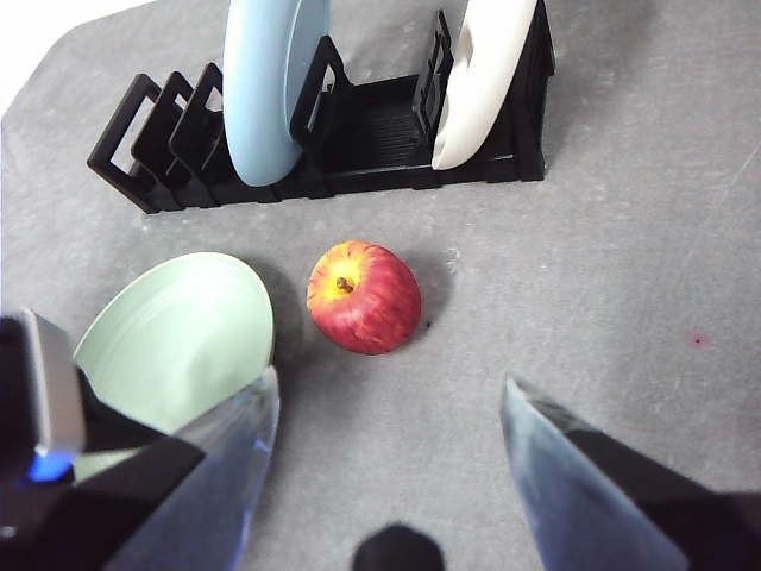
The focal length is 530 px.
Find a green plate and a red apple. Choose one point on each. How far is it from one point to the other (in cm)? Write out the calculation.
Green plate: pixel (180, 327), depth ≈ 45.4 cm
Red apple: pixel (363, 299), depth ≈ 31.9 cm
Difference in the image plane ≈ 16.4 cm
Depth difference = 45.4 − 31.9 = 13.5 cm
Straight-line distance = √(difference in the image plane² + depth difference²) = √(16.4² + 13.5²) = 21.2 cm
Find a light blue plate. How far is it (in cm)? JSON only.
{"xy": [275, 83], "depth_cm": 35.4}
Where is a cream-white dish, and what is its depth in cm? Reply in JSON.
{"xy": [488, 71], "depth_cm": 28.5}
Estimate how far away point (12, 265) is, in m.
0.60
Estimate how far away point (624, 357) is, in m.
0.31
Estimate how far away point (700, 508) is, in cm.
6.4
